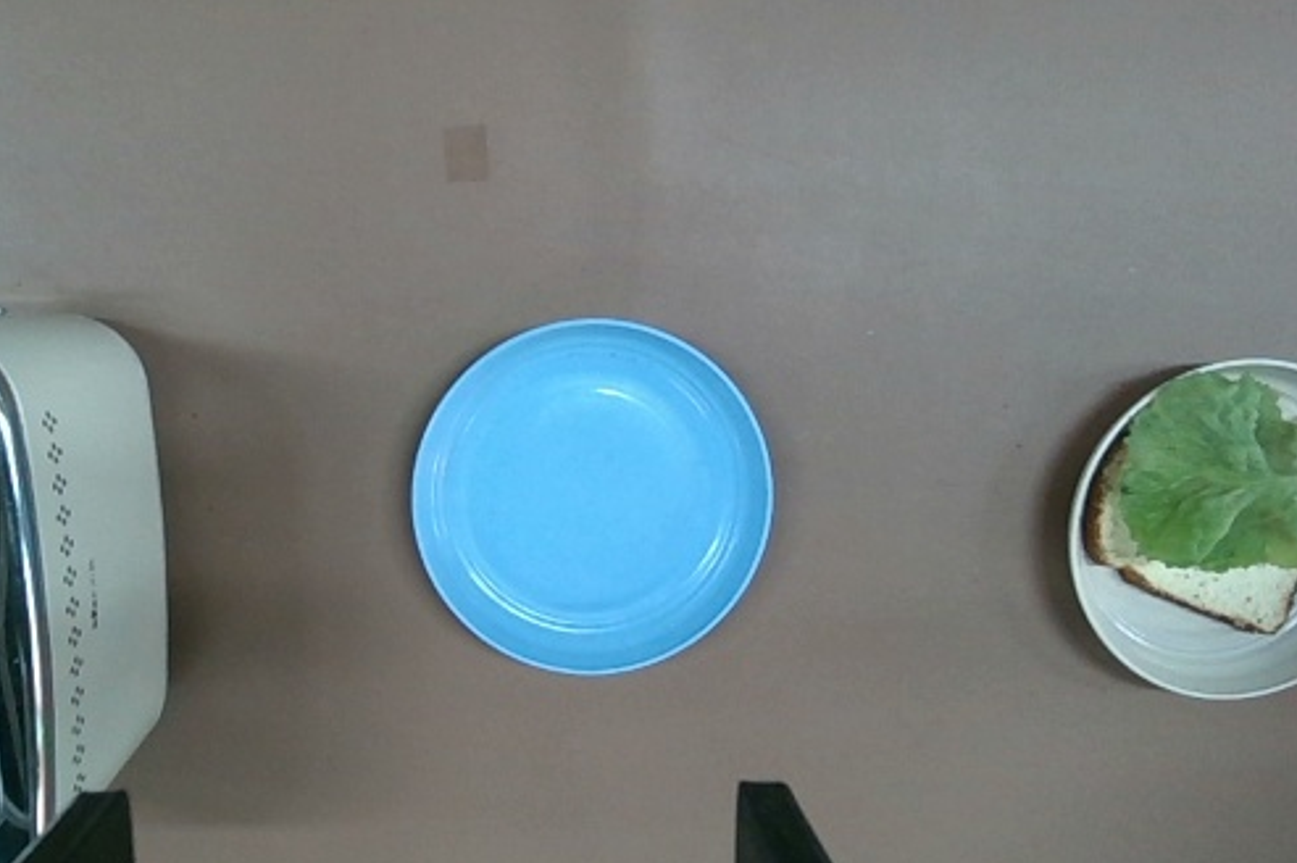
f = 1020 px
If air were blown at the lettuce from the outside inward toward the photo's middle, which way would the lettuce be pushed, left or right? left
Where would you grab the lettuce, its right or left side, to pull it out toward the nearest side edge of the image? right
